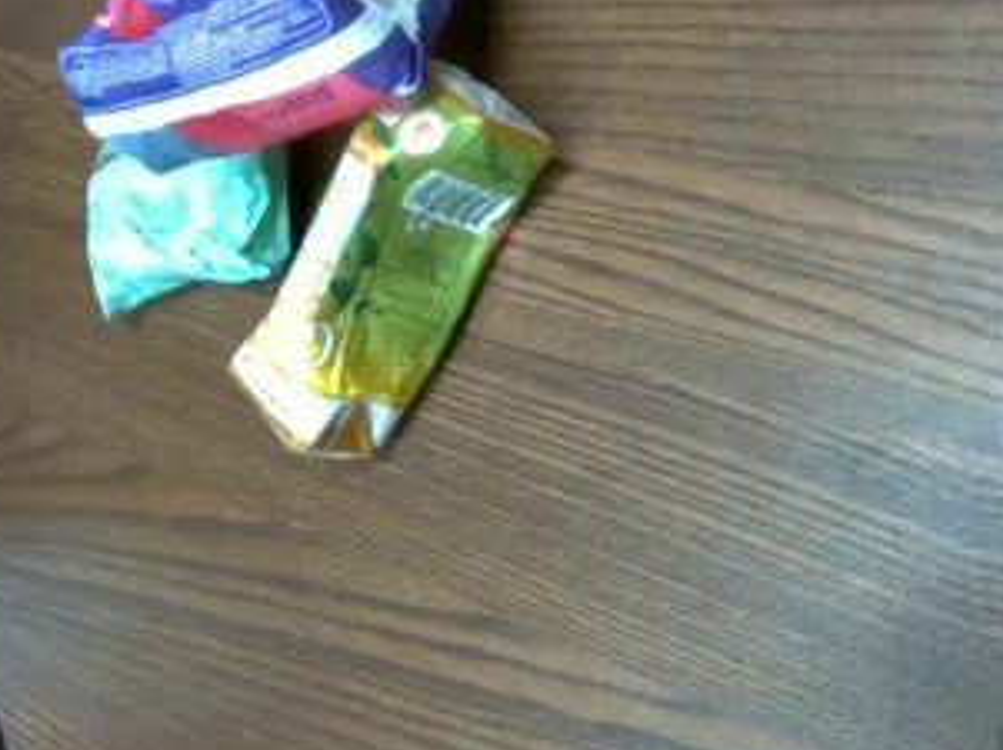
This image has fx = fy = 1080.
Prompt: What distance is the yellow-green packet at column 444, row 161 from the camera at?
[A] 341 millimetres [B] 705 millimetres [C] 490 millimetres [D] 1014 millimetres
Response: A

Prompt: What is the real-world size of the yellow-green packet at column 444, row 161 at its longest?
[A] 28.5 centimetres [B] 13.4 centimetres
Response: B

